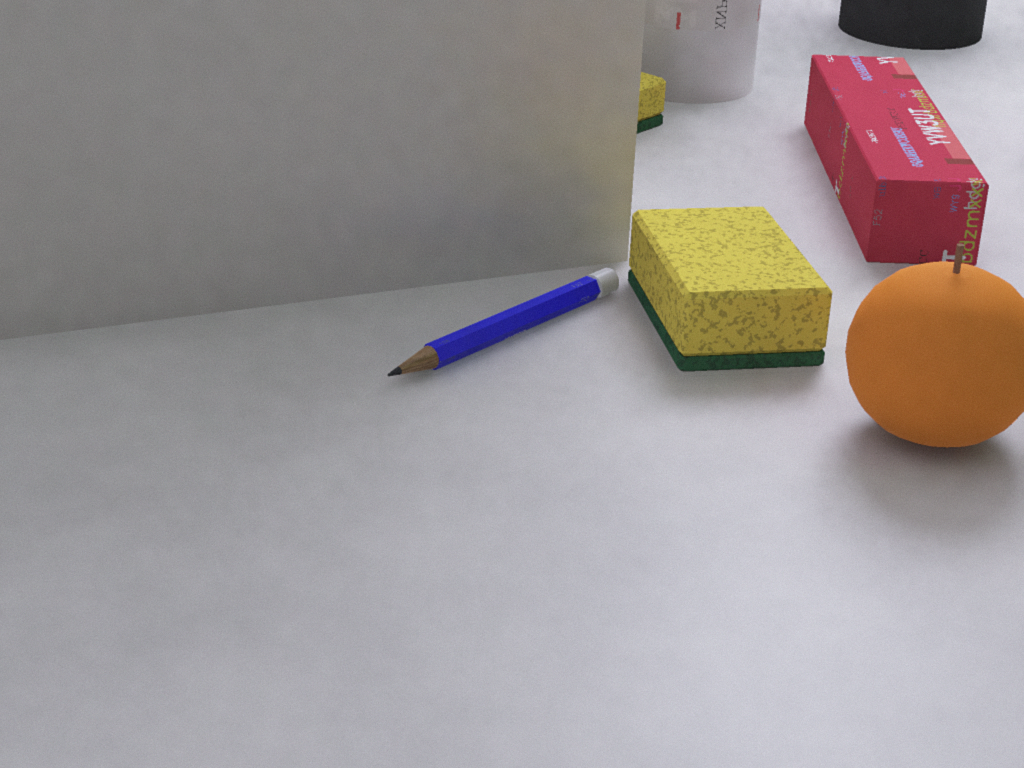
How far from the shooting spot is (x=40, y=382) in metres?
0.67

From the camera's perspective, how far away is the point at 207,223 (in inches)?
27.96

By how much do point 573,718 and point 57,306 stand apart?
302mm

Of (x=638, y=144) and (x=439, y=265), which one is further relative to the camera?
(x=638, y=144)

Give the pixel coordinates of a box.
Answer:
(893,161)

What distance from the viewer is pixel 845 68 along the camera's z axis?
3.052 ft

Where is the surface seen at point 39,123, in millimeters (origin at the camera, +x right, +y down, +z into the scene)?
(-171, -94, 669)

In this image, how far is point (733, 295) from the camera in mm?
684

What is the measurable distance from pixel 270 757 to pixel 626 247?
363 millimetres

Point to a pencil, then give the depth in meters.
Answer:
[510,322], 0.711 meters

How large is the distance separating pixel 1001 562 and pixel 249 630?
0.23 metres

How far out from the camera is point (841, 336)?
0.73 meters

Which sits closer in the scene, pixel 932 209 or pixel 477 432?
pixel 477 432

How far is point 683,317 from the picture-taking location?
2.251 ft

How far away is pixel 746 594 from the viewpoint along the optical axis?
558 millimetres

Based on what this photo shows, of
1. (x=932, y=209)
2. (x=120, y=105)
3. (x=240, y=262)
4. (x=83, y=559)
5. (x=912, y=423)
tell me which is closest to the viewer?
(x=83, y=559)

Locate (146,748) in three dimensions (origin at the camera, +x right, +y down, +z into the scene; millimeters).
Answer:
(-95, 95, 481)

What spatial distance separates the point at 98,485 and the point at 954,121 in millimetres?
559

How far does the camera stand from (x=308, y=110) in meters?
0.71
